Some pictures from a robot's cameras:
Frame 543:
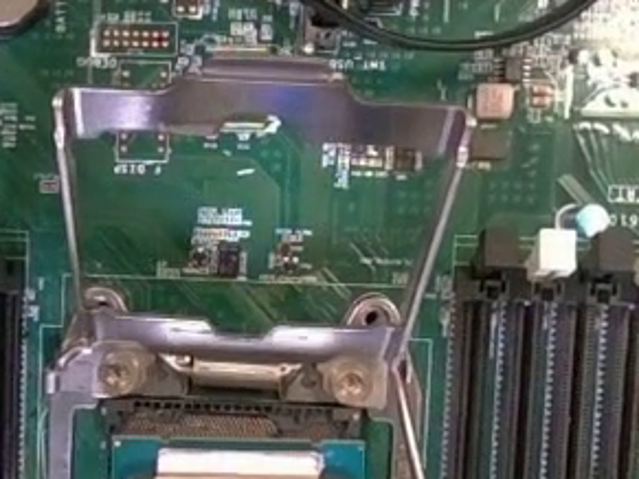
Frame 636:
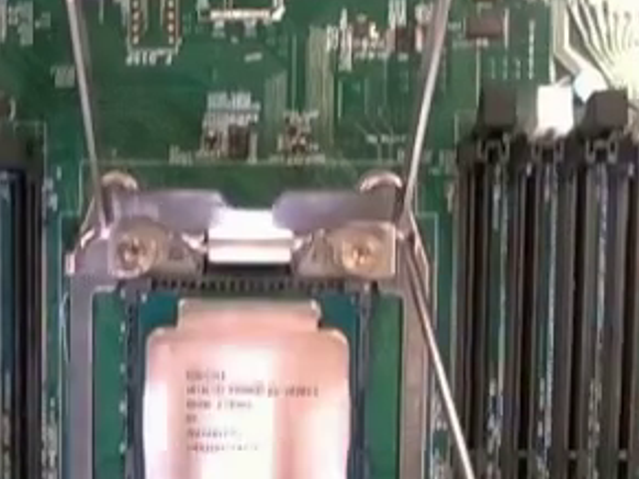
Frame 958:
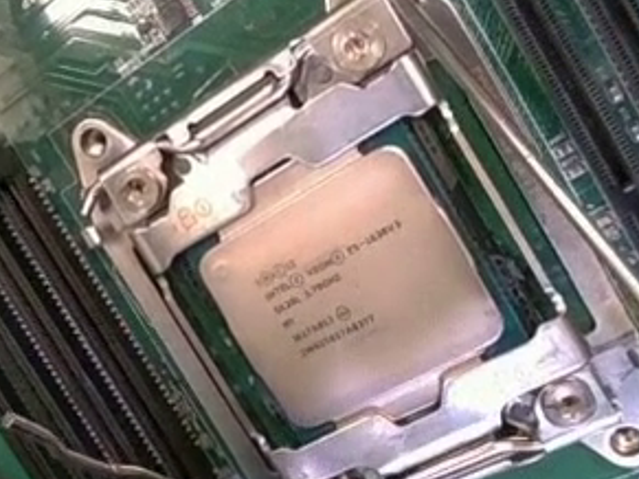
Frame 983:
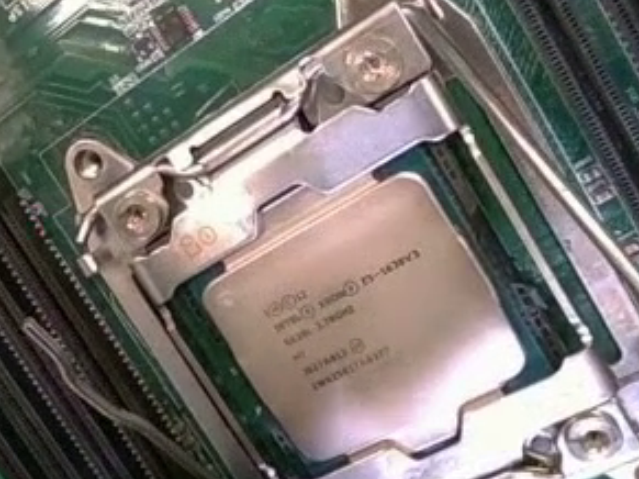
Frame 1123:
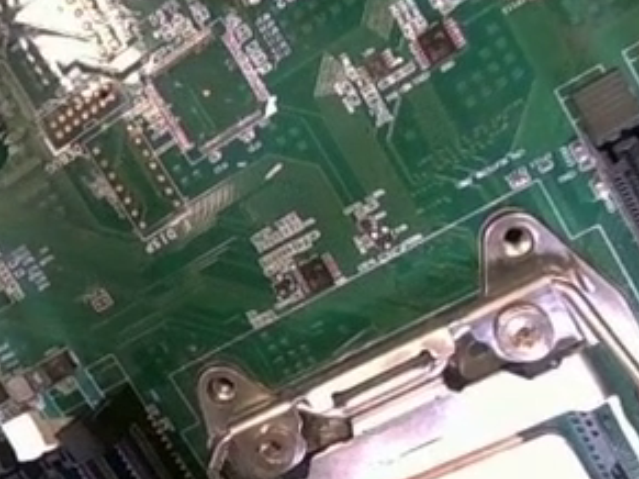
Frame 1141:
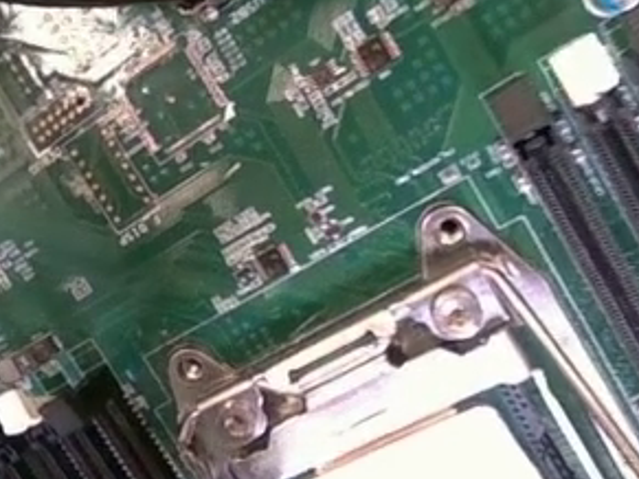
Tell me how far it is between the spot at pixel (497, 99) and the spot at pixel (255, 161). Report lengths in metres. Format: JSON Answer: {"result_m": 0.046}
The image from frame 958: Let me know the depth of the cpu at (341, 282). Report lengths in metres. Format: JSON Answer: {"result_m": 0.154}
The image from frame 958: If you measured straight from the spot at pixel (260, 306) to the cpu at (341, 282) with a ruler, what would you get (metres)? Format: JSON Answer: {"result_m": 0.016}
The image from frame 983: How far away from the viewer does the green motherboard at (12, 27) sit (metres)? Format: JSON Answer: {"result_m": 0.150}
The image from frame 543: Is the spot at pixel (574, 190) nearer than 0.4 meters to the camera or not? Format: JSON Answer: {"result": true}
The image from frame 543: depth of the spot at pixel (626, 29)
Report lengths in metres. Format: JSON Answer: {"result_m": 0.189}
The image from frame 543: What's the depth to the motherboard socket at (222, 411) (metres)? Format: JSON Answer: {"result_m": 0.172}
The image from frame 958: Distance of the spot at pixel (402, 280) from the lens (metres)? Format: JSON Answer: {"result_m": 0.153}
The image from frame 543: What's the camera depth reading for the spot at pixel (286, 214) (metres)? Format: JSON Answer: {"result_m": 0.181}
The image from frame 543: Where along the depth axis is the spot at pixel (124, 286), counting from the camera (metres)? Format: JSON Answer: {"result_m": 0.177}
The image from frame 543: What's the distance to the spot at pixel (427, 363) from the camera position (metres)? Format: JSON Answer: {"result_m": 0.182}
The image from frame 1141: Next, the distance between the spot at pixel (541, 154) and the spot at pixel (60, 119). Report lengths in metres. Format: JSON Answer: {"result_m": 0.087}
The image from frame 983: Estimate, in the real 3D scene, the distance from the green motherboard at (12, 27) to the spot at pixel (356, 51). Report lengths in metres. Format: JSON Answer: {"result_m": 0.062}
